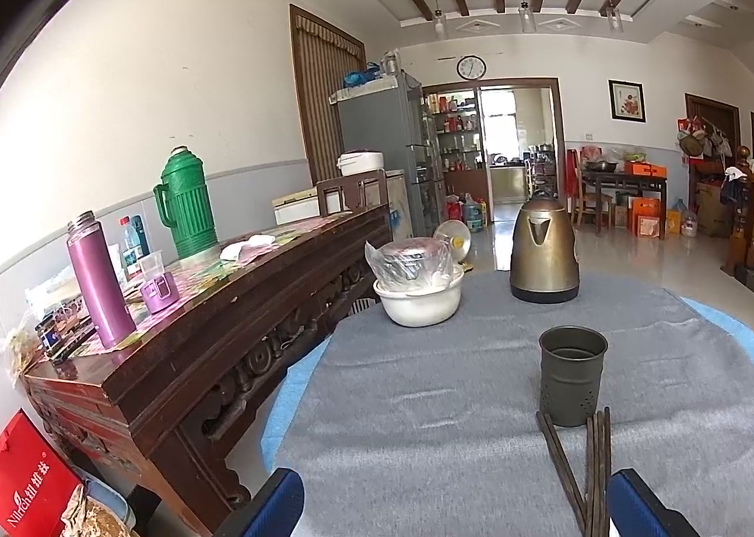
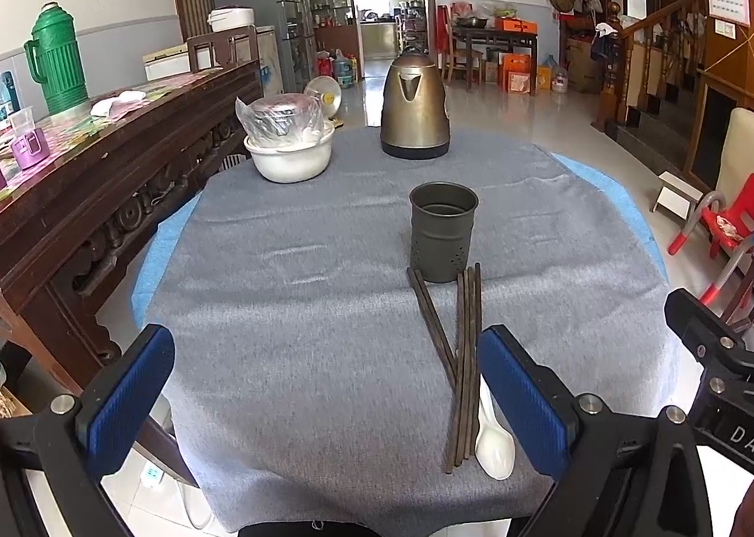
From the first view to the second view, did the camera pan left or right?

right

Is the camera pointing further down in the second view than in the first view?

yes

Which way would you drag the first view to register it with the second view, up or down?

up

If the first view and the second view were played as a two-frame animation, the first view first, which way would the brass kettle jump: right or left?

left

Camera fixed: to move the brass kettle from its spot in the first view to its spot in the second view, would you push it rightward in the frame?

no

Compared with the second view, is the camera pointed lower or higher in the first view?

higher

